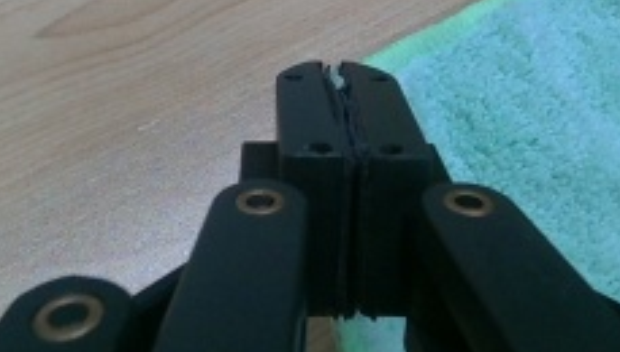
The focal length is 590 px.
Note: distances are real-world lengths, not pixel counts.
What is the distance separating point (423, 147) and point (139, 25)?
0.096m

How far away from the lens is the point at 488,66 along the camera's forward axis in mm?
158

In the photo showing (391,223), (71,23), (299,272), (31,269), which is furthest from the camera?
(71,23)

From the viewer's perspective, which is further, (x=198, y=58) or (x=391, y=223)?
(x=198, y=58)

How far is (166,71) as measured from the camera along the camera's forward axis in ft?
0.484

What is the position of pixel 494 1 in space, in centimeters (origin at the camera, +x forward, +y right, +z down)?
(17.5, 5.5, -5.3)

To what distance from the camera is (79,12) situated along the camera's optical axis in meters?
0.150

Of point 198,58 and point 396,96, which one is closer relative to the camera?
point 396,96

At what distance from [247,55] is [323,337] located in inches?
3.01

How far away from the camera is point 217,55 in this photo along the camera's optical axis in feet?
0.499

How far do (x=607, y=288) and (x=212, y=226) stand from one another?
0.108 m

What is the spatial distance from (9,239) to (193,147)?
0.044 meters

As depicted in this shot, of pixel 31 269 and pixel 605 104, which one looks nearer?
pixel 31 269

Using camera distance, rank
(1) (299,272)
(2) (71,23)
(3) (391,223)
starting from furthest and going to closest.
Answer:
(2) (71,23) > (3) (391,223) > (1) (299,272)

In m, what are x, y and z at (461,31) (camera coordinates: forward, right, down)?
(0.166, 0.043, -0.042)

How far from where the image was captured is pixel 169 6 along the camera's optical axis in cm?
15.6

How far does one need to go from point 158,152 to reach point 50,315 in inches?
3.15

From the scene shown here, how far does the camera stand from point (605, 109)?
0.163 m

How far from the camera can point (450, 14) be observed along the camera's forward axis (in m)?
0.171

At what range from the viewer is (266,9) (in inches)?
6.32

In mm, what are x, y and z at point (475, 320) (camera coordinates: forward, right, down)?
(63, 17, 15)

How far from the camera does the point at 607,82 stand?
0.168 meters
